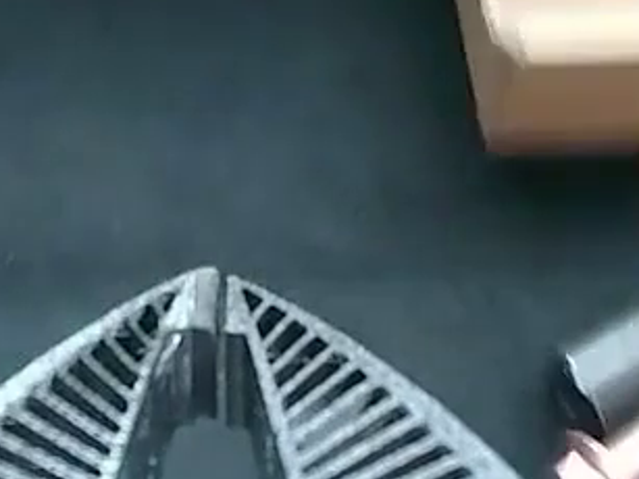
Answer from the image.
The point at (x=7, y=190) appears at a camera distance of 0.222 metres.
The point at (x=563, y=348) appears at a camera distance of 0.204 metres.
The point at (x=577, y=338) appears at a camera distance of 0.205 metres.
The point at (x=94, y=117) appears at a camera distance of 0.234 metres.
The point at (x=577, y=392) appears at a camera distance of 0.187 metres.
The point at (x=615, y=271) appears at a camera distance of 0.214 metres.
